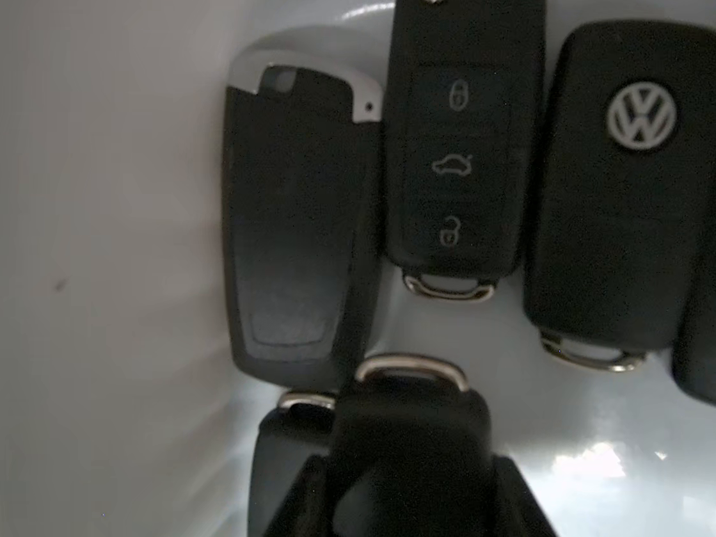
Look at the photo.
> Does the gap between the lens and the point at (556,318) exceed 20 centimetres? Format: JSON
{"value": false}
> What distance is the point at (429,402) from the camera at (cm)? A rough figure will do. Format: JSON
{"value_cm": 9}
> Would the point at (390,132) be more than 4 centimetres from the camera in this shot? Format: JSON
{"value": true}
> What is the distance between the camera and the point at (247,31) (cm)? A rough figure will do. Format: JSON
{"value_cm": 10}
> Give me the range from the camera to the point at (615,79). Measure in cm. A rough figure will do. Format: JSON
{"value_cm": 7}
